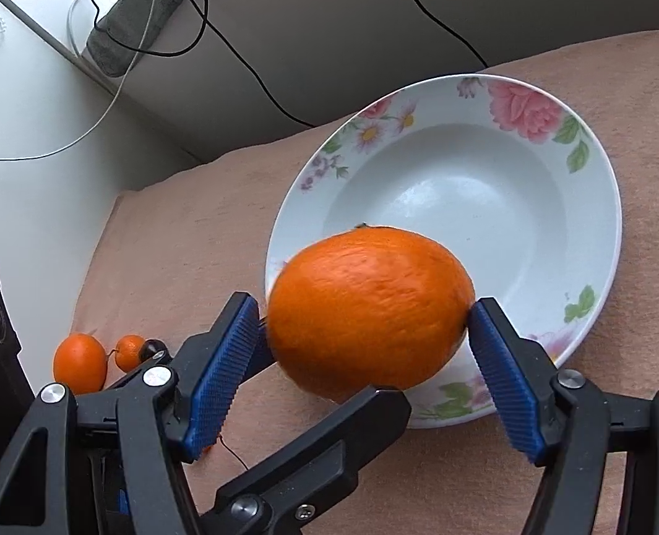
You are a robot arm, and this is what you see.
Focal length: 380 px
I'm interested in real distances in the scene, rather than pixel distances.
### Tell me how far it is between the spot at pixel (498, 122) and the spot at pixel (607, 390). Reply in plain English.
The distance of the spot at pixel (498, 122) from the spot at pixel (607, 390) is about 5.5 in.

### Can you tell how far the spot at pixel (583, 229) is from the camera? Reply in plain English.
From the viewpoint of this photo, the spot at pixel (583, 229) is 5.1 in away.

### Estimate the camera's range to the spot at pixel (145, 269). Reply in plain English.
The estimated depth of the spot at pixel (145, 269) from the camera is 15.0 in.

### Can you tell me whether the spot at pixel (83, 366) or the spot at pixel (607, 390) is closer to the camera? Reply in plain English.
For the spot at pixel (83, 366) versus the spot at pixel (607, 390), closer to the camera is the spot at pixel (607, 390).

### I want to know how far the spot at pixel (386, 359) is from the camera. Reply in plain English.
The distance from the camera to the spot at pixel (386, 359) is 4.5 in.

### distance from camera to the spot at pixel (129, 5)? Reply in plain English.
The image puts the spot at pixel (129, 5) at a depth of 13.2 in.

